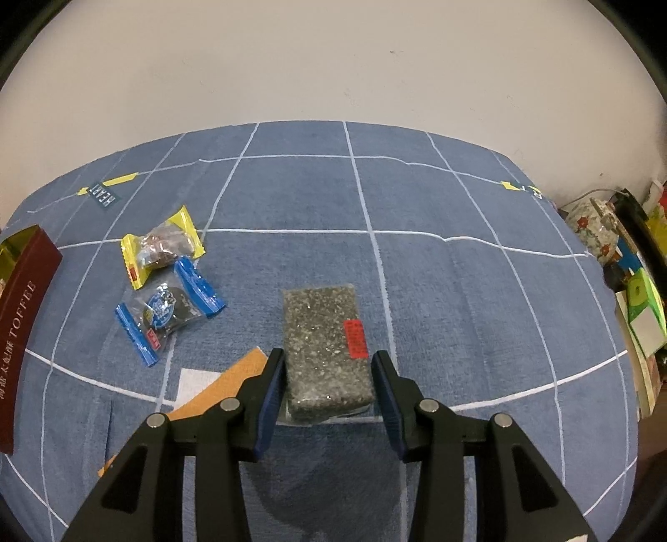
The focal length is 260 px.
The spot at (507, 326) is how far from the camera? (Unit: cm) 14.2 cm
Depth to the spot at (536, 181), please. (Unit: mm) 359 mm
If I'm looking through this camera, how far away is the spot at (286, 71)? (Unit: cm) 25.4 cm
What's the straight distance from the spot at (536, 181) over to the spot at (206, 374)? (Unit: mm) 602 mm
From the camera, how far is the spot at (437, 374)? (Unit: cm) 12.4 cm
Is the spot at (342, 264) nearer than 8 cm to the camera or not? no
